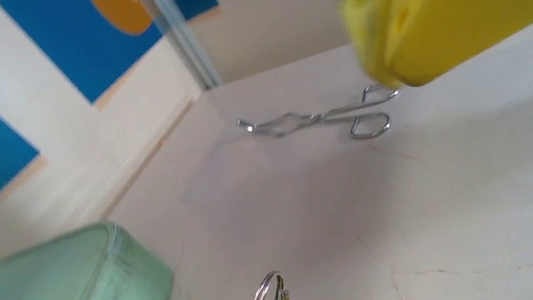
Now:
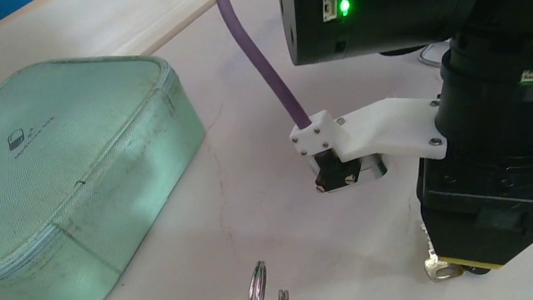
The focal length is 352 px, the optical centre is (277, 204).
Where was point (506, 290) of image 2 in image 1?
out of view
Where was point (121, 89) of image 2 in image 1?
[72, 266]
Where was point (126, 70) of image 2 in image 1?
[75, 244]
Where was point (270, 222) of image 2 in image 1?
out of view
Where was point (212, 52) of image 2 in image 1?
[164, 193]
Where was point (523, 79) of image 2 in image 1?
moved
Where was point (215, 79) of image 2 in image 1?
[172, 217]
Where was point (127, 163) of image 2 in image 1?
out of view
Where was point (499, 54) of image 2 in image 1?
moved
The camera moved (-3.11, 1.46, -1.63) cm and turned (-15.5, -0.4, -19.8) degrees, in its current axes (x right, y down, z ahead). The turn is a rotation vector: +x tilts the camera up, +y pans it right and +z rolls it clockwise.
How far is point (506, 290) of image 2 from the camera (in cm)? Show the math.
Same point in image 1: out of view, so can't triangulate
Depth ≈ 23.2 cm
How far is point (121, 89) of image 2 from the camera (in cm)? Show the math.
Same point in image 1: (72, 266)
Lens distortion: small
Corrected for the turn = (72, 266) rotated by (15.5, 0.4, 19.8) degrees = (79, 98)
Disparity in x = 79 - 121 = -42 px
Pixels from centre = 79 - 277 = -198 px
Depth = (focal length · move right - pixels from centre · move ahead) / disparity = (352 · (-3.11) - (-198) · (-1.63)) / (-42) = (-1094.72 - 322.74) / (-42) = -1417.46 / (-42) = 33.7 cm
